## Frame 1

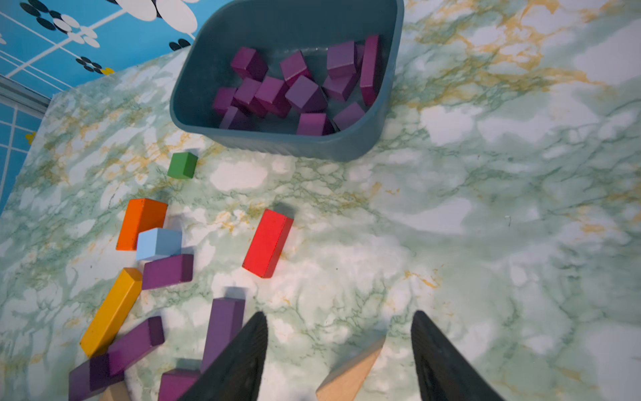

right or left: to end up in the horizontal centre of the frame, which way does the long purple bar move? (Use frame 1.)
Right
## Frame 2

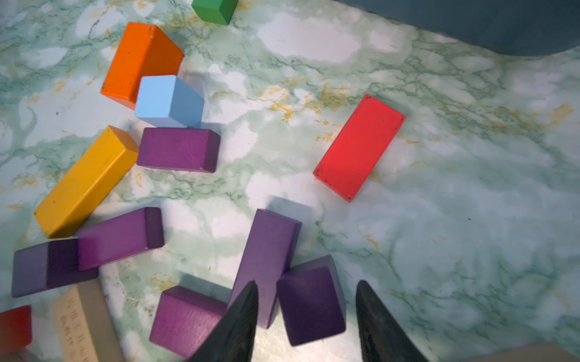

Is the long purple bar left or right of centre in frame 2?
Left
